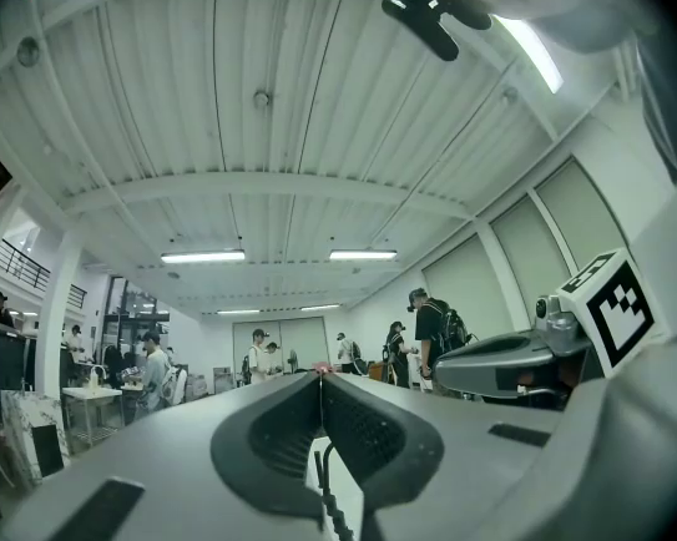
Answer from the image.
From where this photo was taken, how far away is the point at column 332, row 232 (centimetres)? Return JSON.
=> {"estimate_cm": 303.1}
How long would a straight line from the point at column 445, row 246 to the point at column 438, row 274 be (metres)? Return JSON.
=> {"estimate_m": 0.639}
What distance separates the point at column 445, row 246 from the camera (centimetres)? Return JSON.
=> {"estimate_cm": 361.6}
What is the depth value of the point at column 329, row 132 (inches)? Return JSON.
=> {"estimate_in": 60.7}
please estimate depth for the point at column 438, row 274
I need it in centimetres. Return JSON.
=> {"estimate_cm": 387.0}
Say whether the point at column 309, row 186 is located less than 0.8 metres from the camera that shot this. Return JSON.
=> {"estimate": false}
